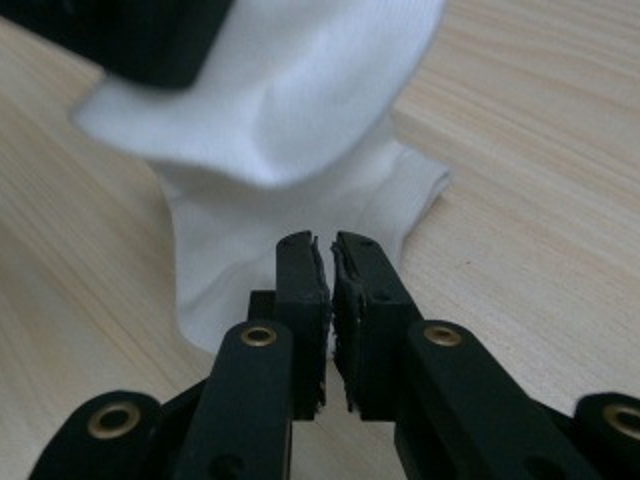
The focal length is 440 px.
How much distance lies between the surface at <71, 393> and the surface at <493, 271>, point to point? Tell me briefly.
Measured in 3D, the distance from the surface at <71, 393> to the surface at <493, 271> is 129 mm.
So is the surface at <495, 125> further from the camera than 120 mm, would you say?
Yes
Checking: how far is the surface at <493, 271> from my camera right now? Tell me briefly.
The z-distance from the camera to the surface at <493, 271> is 135 mm.
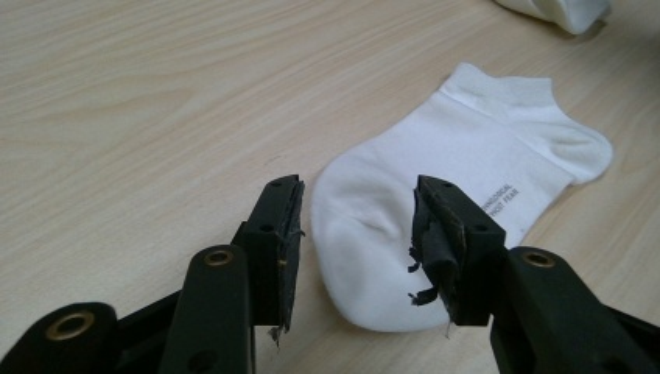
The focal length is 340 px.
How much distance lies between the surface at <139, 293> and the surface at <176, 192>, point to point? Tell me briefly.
Measured in 3D, the distance from the surface at <139, 293> to the surface at <176, 192> is 43 mm.
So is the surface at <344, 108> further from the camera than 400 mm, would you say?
No
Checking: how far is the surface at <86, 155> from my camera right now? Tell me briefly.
The z-distance from the camera to the surface at <86, 155> is 147 mm.
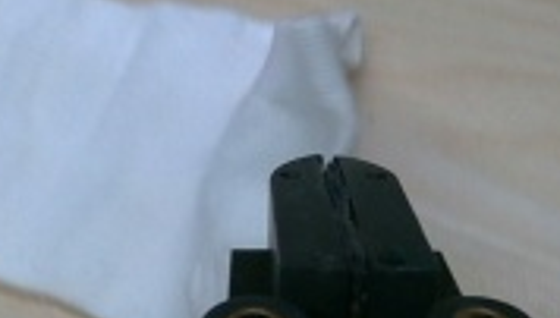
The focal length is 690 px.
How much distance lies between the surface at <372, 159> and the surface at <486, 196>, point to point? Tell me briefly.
Measured in 3D, the distance from the surface at <372, 159> to the surface at <486, 196> is 26 mm.
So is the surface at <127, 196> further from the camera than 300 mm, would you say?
No
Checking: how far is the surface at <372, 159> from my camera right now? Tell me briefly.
The z-distance from the camera to the surface at <372, 159> is 156 mm.
